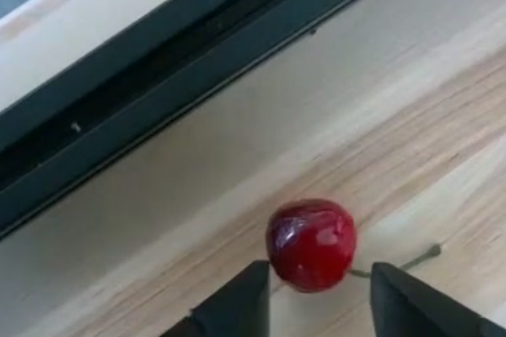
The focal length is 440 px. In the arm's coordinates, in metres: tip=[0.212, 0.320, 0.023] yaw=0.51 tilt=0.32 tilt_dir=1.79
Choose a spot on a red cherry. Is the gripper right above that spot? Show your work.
Red cherry: pixel (310, 231)
Where the gripper would land: (322, 280)
Gap right in the picture ≈ -0.004 m
Gap up in the picture ≈ 0.013 m
Picture right, in the arm's axes = (cos(yaw), sin(yaw)) = (cos(0.51), sin(0.51)) = (0.873, 0.488)
Picture up, in the arm's axes = (-sin(yaw), cos(yaw)) = (-0.488, 0.873)
Move = gap right · picture right + gap up · picture up = -0.004 · (0.873, 0.488) + 0.013 · (-0.488, 0.873) = (-0.010, 0.009) m
New position = tip + move = (0.212, 0.320) + (-0.010, 0.009) = (0.202, 0.329) m
Distance to move = √((-0.010)² + 0.009²) = 0.013 m
Lined up (within 0.02 m)? 0.013 < 0.02, so yes
